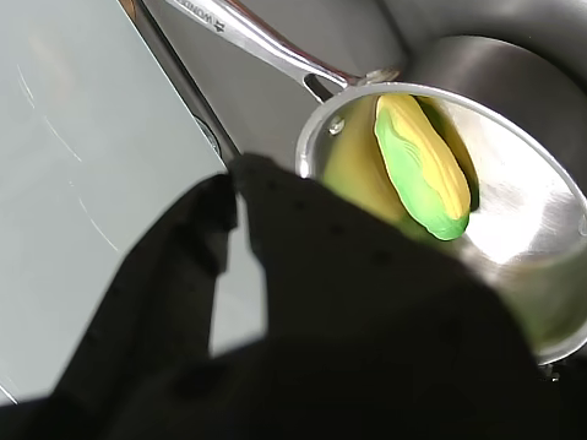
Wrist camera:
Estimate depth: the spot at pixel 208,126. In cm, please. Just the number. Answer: 56.1
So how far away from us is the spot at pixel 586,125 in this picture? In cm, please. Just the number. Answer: 24.1
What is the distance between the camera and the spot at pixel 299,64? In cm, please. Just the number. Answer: 29.5
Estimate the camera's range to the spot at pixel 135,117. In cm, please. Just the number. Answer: 51.9
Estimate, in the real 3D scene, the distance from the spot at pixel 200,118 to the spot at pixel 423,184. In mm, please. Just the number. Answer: 283
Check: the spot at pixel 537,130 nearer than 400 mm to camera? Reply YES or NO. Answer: YES
